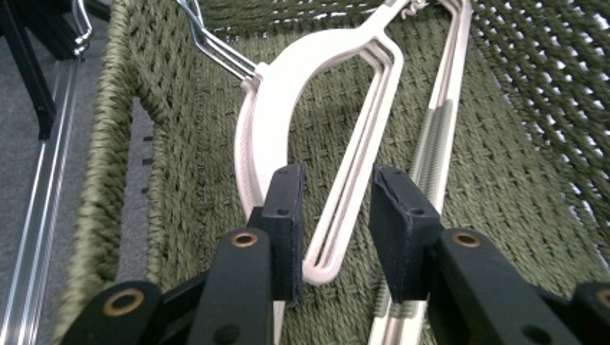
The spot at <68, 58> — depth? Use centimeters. Roughly 110.3 centimeters.
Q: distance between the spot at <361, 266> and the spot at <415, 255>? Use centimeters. It's about 12.3 centimeters.
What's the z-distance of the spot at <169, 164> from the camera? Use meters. Approximately 0.158 meters.
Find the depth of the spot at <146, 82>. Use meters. 0.140 meters from the camera.
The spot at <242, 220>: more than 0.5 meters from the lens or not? No.
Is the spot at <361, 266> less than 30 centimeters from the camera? Yes.
